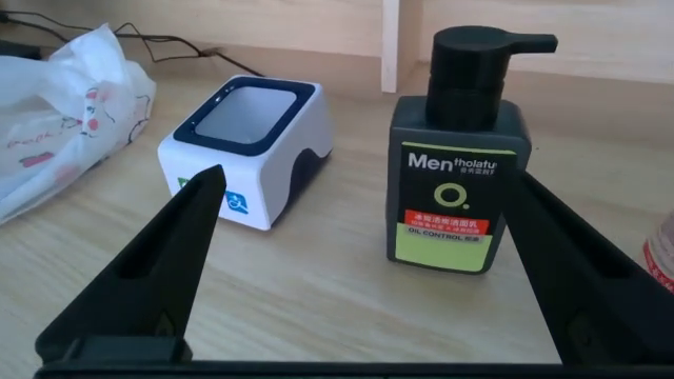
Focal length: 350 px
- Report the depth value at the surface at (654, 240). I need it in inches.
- 7.2 in
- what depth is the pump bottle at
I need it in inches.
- 6.5 in
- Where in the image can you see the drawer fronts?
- I can't find the drawer fronts in this picture.
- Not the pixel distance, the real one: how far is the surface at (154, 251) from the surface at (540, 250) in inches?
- 4.0 in
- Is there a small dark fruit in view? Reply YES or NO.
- NO
